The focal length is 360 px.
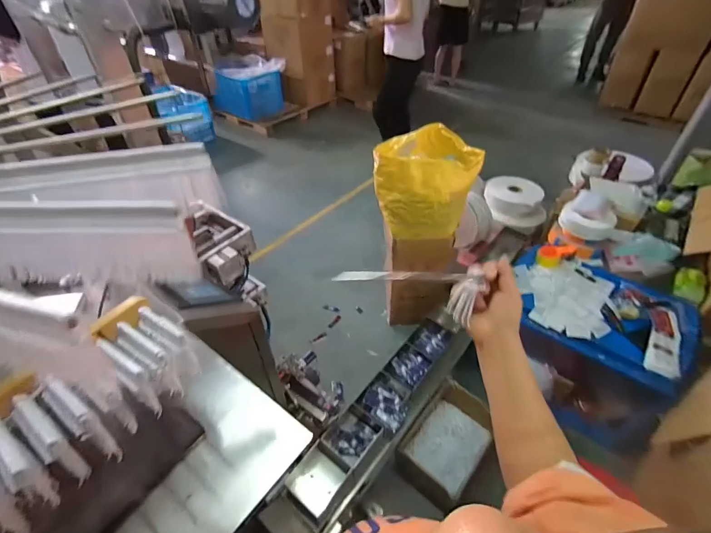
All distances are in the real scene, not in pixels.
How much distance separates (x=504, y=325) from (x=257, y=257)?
156.3 cm

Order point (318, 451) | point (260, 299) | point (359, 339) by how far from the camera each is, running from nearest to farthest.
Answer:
1. point (318, 451)
2. point (260, 299)
3. point (359, 339)

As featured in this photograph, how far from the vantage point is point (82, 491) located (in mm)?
398

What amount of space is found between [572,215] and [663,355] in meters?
0.638

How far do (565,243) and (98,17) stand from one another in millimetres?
1687

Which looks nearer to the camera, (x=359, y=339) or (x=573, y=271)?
(x=573, y=271)

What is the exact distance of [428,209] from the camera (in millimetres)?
1399

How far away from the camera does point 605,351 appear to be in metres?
1.245

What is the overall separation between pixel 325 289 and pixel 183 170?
154.7cm

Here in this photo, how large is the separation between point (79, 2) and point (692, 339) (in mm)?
1822

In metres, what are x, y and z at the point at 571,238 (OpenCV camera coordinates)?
(0.938, -0.124, 1.567)

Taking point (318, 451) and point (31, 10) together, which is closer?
point (31, 10)

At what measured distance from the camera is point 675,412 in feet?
3.517

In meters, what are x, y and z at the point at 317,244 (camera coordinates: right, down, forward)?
(-0.203, -0.117, 1.906)

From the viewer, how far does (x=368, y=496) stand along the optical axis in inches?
51.32

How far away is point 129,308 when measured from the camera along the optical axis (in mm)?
444

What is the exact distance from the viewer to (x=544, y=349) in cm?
143.4

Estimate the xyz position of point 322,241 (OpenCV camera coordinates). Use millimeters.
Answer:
(-177, -132, 1909)

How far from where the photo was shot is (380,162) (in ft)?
4.536

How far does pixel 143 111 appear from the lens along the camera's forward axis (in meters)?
0.668

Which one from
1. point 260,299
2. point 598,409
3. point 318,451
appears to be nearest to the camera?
point 318,451

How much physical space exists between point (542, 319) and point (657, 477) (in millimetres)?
564

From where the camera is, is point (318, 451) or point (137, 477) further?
point (318, 451)
